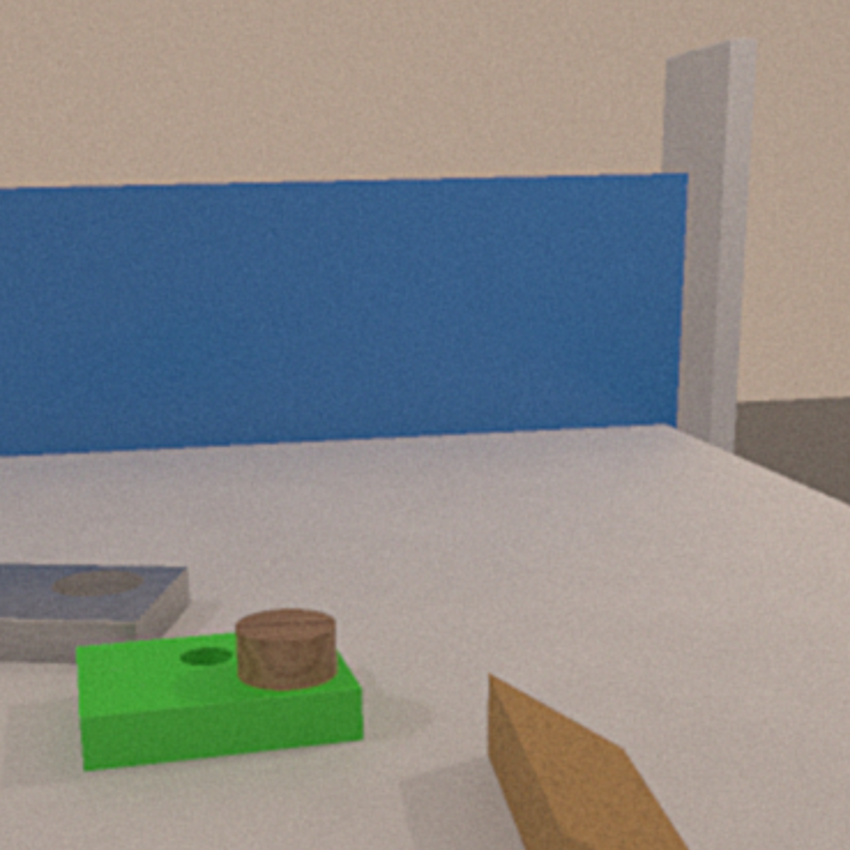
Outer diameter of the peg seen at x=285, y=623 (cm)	4
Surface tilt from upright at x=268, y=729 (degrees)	0
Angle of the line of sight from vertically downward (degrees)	80
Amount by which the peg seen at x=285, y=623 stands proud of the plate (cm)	2
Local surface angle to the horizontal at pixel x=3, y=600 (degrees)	1
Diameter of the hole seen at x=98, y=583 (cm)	5
